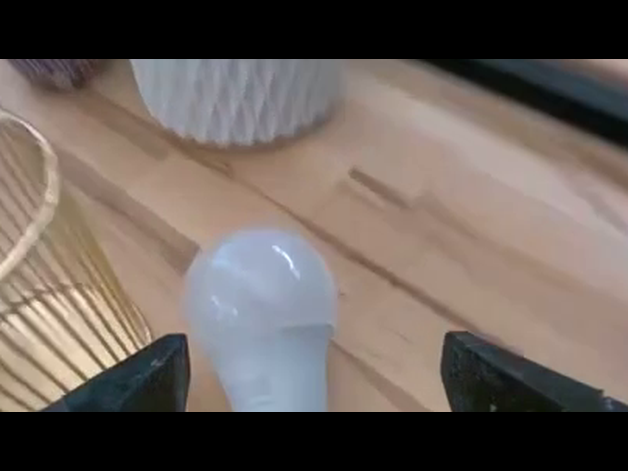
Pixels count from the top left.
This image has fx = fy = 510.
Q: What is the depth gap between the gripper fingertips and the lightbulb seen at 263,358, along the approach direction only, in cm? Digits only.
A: 5.3
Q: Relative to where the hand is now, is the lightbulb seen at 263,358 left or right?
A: left
